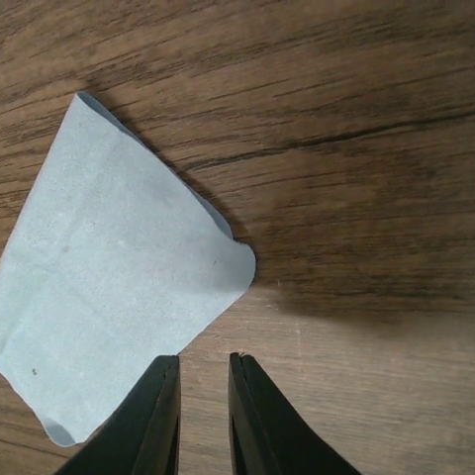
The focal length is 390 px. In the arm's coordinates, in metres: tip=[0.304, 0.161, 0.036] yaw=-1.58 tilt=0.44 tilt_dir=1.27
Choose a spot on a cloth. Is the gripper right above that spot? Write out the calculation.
Cloth: at (109, 287)
Going straight down, the gripper lands at: (238, 327)
Error right in the image ≈ -0.046 m
Error up in the image ≈ 0.006 m
Image right, in the arm's axes = (cos(yaw), sin(yaw)) = (cos(-1.58), sin(-1.58)) = (-0.009, -1.000)
Image up, in the arm's axes = (-sin(yaw), cos(yaw)) = (1.000, -0.009)
Move = error right · image right + error up · image up = -0.046 · (-0.009, -1.000) + 0.006 · (1.000, -0.009) = (0.006, 0.046) m
New position = tip + move = (0.304, 0.161) + (0.006, 0.046) = (0.310, 0.207) m
Distance to move = √(0.006² + 0.046²) = 0.046 m
Lined up (within 0.02 m)? 0.046 ≥ 0.02, so no
